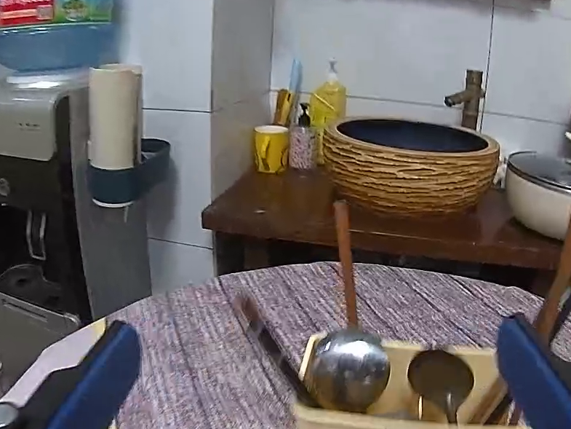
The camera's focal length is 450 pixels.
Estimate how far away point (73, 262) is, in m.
0.703
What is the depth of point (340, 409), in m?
0.251
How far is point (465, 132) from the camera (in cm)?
100.9
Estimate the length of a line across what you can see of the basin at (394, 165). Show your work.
Actual span ≈ 33.9 cm
Opposite edges: (325, 156), (493, 178)
Span in pixels = √((493 − 325)² + (178 − 156)²) = 169 px
